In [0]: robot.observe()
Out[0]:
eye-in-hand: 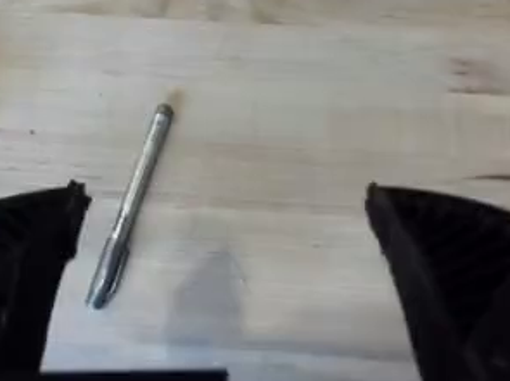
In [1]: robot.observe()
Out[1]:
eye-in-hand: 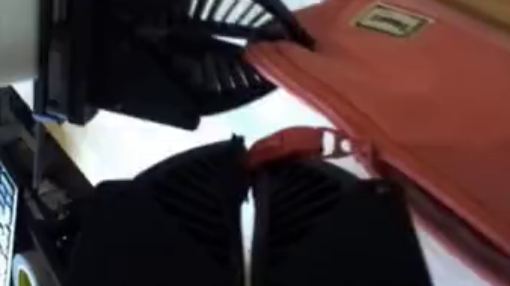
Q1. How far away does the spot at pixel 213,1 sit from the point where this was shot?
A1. 253 mm

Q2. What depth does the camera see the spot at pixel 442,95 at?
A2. 220 mm

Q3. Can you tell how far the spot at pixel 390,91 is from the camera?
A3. 223 mm

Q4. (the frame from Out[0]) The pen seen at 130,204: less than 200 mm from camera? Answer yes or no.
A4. No

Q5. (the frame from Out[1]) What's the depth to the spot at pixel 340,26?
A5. 269 mm

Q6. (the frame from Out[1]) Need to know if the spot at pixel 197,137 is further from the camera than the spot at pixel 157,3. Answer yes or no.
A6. Yes

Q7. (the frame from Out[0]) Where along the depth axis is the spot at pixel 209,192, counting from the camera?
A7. 420 mm

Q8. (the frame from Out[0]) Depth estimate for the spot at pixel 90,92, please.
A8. 435 mm

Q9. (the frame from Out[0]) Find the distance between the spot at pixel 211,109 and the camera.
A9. 432 mm

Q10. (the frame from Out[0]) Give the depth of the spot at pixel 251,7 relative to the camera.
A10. 450 mm

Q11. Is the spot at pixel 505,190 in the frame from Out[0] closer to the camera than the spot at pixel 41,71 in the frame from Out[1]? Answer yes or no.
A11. No

